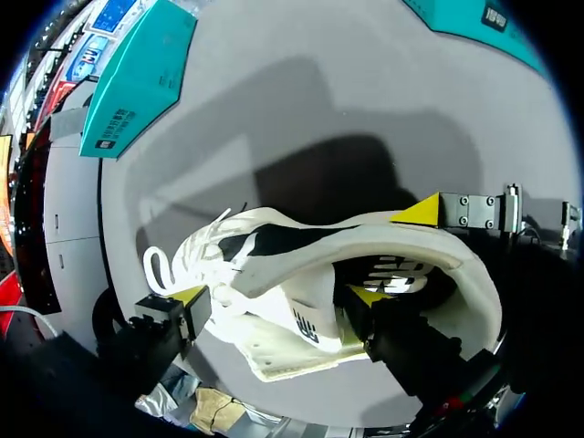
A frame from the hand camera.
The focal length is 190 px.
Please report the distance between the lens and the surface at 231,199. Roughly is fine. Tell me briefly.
The range from the camera to the surface at 231,199 is 0.22 m.

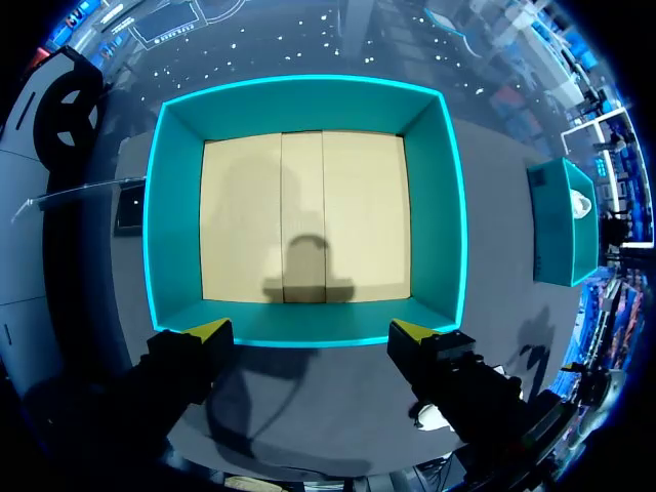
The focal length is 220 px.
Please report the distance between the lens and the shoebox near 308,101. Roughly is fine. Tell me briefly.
The range from the camera to the shoebox near 308,101 is 0.24 m.

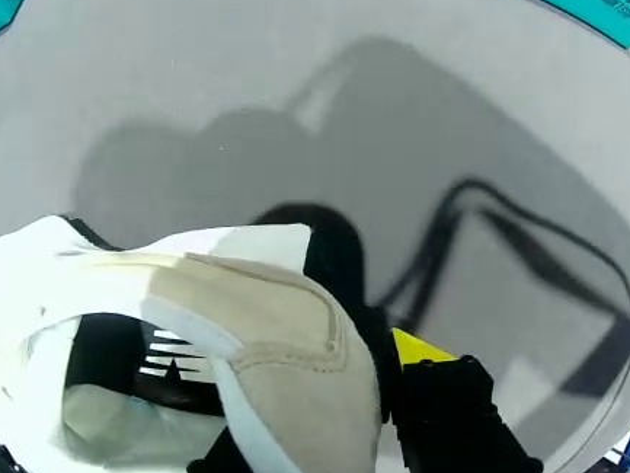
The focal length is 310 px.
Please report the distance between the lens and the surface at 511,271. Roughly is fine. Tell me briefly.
The range from the camera to the surface at 511,271 is 0.18 m.

